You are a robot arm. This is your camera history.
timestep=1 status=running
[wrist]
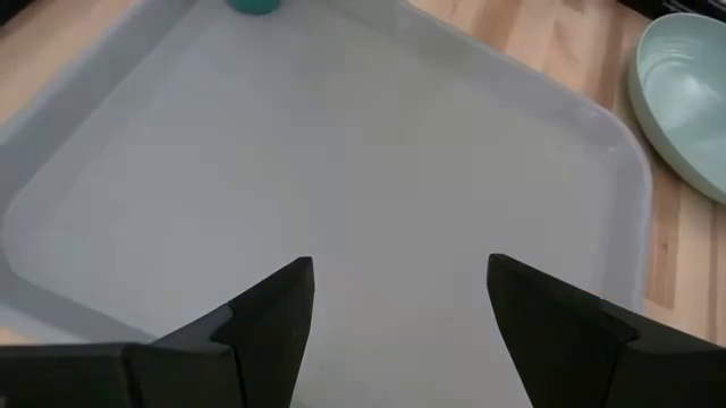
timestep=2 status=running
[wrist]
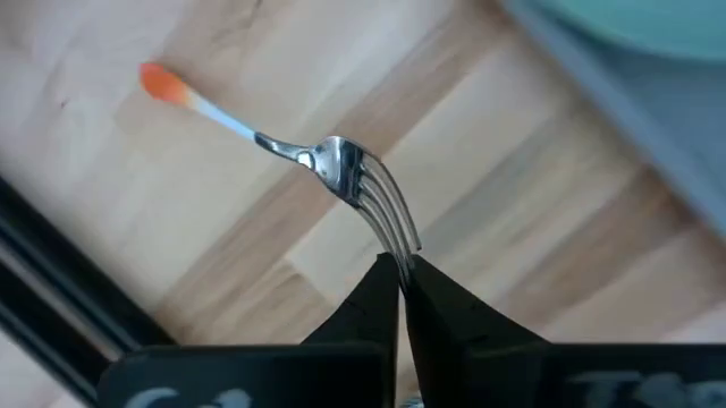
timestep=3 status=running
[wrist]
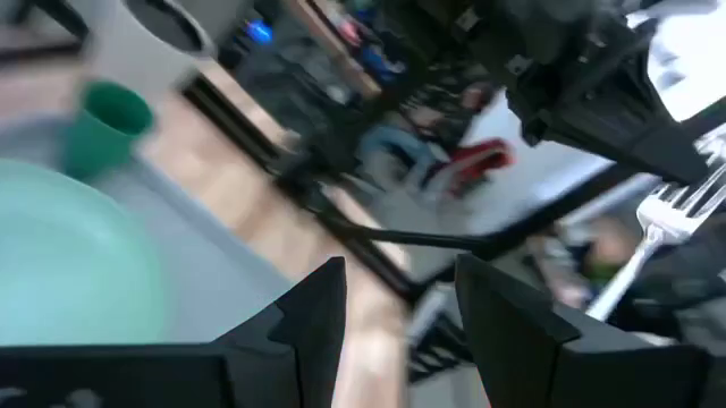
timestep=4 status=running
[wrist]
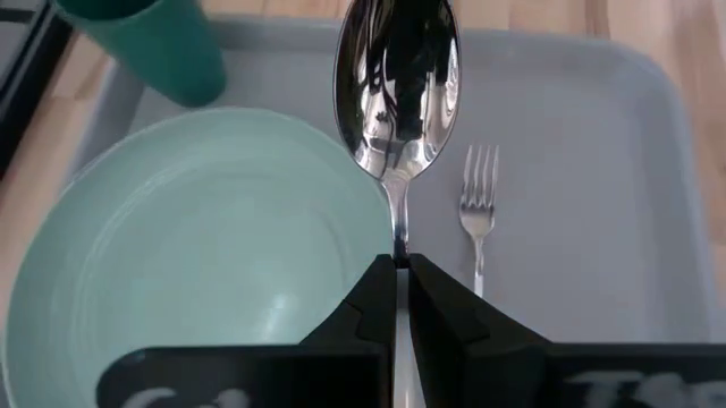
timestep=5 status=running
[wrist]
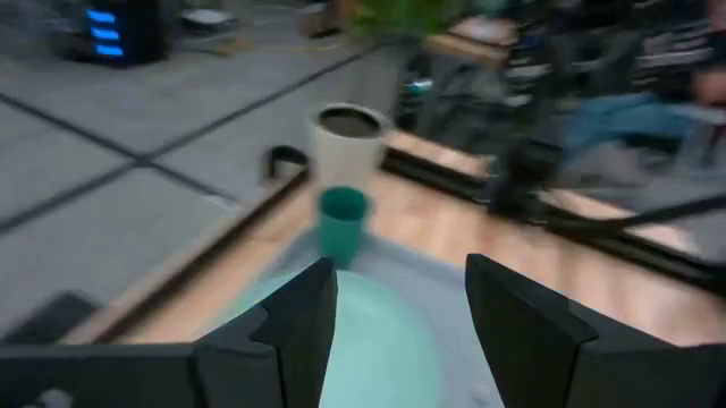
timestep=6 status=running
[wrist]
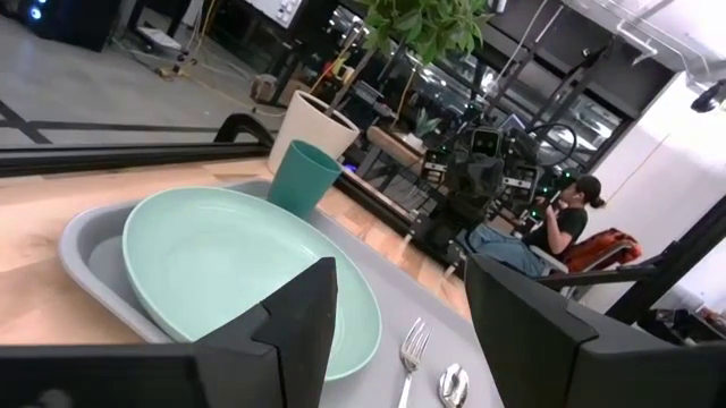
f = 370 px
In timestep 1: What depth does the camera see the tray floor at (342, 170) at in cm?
approx. 28.7 cm
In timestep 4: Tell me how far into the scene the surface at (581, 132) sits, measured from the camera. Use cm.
approx. 28.9 cm
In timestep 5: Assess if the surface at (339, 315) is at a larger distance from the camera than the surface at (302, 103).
no
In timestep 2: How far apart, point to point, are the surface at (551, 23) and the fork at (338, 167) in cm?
approx. 11.3 cm
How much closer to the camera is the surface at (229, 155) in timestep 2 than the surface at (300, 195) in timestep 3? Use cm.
53.4 cm
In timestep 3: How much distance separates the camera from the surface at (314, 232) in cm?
approx. 73.7 cm
